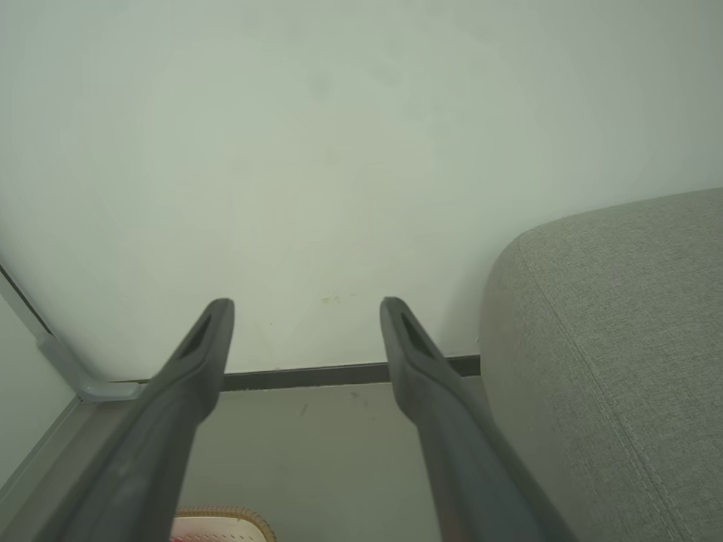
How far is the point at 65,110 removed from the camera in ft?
1.65

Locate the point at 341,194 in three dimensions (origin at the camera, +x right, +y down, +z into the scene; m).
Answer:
(-0.029, -0.112, 0.544)

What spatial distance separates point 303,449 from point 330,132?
20.68 inches

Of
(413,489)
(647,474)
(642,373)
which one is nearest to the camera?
(647,474)

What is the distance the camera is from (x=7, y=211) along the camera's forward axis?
0.59 m

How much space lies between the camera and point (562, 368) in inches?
12.02

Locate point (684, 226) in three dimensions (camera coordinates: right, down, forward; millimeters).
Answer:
(300, -41, 363)

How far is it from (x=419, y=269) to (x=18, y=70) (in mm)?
662

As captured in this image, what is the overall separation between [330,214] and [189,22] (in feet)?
0.98

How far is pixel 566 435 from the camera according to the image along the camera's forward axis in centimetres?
27.6

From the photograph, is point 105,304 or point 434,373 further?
point 105,304

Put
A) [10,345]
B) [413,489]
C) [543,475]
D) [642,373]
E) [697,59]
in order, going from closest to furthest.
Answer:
1. [642,373]
2. [543,475]
3. [697,59]
4. [413,489]
5. [10,345]

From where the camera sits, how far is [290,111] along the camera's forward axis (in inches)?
19.29

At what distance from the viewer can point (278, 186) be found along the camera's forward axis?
1.781 feet

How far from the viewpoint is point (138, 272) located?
64.4 cm

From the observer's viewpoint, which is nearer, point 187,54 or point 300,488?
point 187,54

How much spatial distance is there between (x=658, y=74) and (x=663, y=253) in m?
0.24

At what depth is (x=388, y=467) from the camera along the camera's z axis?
575 millimetres

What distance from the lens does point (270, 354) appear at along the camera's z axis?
726 mm

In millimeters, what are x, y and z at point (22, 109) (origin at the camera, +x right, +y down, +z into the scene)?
(-512, -249, 504)

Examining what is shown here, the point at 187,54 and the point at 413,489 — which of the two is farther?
the point at 413,489

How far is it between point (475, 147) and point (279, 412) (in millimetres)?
580

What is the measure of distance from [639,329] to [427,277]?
338 mm
